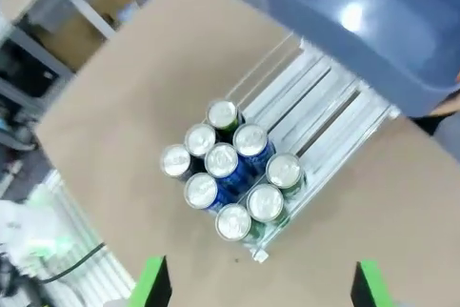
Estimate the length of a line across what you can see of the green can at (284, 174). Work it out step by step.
Physical span ≈ 4.9 cm
Endpoints: (274, 185), (298, 161)
Span in pixels = √((298 - 274)² + (185 - 161)²) = 34 px
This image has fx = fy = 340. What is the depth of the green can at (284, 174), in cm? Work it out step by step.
Depth = focal length · physical span / span in pixels = 340 · 4.9 / 34 = 49.0 cm
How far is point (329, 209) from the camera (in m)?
0.595
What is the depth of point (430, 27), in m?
0.403
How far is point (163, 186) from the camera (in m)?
0.670
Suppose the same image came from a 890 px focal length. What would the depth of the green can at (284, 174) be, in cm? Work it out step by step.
Depth = focal length · physical span / span in pixels = 890 · 4.9 / 34 = 128.3 cm
